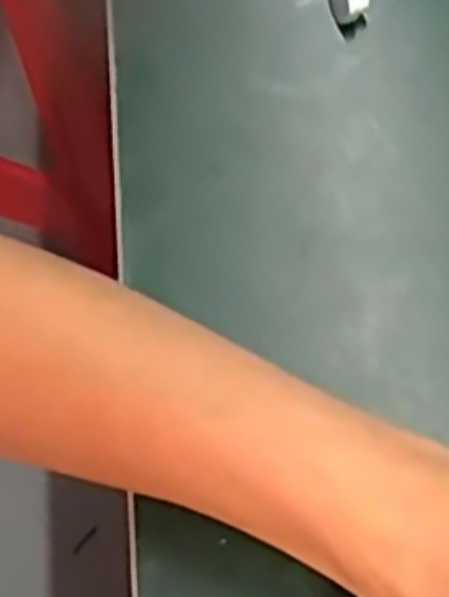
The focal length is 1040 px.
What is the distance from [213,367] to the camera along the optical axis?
25.3cm

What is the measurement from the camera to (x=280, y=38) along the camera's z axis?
0.367m

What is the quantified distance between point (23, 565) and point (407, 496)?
905 millimetres

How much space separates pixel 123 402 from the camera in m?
0.256

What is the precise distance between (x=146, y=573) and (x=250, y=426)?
7.2 cm

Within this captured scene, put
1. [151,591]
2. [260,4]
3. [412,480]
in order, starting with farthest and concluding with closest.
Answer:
[260,4] > [151,591] > [412,480]

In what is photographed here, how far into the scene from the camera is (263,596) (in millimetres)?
290

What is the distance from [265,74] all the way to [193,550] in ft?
0.546

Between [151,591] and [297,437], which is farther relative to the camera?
[151,591]

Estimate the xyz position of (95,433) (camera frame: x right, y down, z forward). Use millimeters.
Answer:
(-33, 34, 265)

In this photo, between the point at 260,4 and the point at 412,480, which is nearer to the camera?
the point at 412,480

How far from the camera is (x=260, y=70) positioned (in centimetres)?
36.3

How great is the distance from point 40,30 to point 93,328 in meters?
0.614

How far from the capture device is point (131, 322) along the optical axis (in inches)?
10.52

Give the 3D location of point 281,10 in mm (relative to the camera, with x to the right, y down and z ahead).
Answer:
(20, -101, 369)

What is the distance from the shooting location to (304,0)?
1.215 ft

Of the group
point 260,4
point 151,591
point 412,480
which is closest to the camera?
point 412,480

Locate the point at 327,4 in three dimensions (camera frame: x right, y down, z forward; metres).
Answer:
(0.036, -0.104, 0.368)

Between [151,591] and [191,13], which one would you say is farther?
[191,13]

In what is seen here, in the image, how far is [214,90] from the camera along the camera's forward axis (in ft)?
1.184

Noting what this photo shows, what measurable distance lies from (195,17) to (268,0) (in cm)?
2.7

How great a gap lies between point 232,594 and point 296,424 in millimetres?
73

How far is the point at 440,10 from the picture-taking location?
37.3 centimetres
